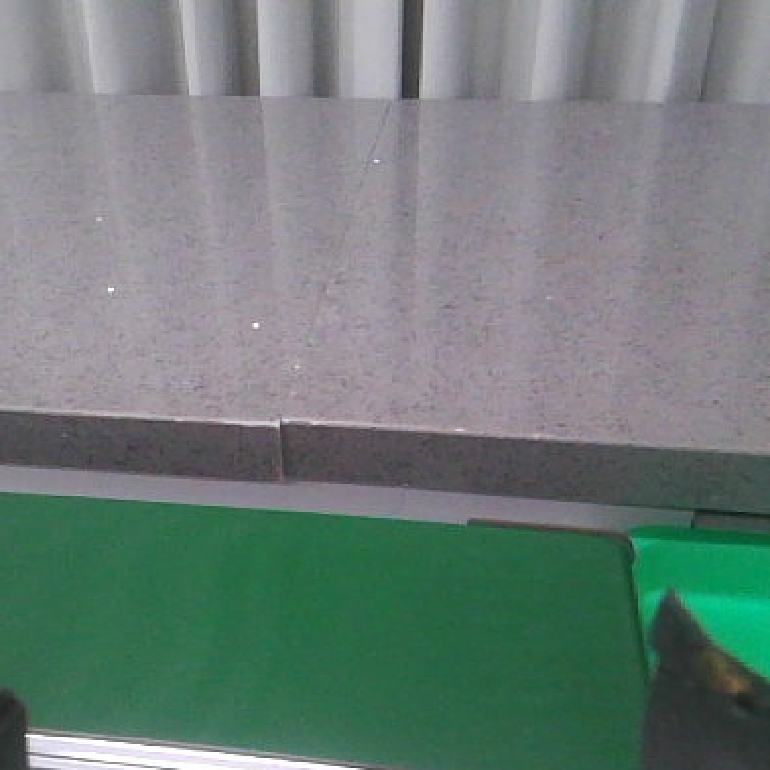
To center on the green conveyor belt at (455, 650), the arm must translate right.
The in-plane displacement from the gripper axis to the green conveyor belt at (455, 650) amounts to 0.059 m to the right and 0.157 m down.
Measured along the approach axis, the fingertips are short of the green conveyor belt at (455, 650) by 0.264 m.
